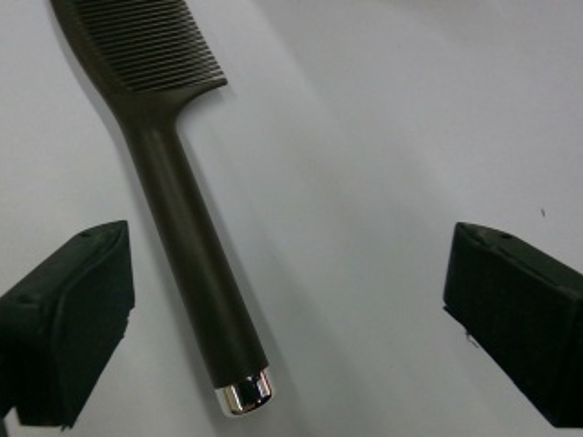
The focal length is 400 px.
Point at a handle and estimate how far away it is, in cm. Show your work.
Pixel: (226, 332)
Opposite edges: (150, 127), (252, 407)
Span in pixels = sqrt((252 - 150)^2 + (407 - 127)^2) = 298 px
True span: about 10.6 cm
Distance from the camera = focal length * true span / span in pixels = 400 * 10.6 / 298 = 14.2 cm
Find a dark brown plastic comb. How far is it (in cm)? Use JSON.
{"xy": [137, 42], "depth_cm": 16.2}
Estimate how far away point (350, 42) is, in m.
0.176
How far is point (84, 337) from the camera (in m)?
0.071
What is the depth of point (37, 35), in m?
0.161
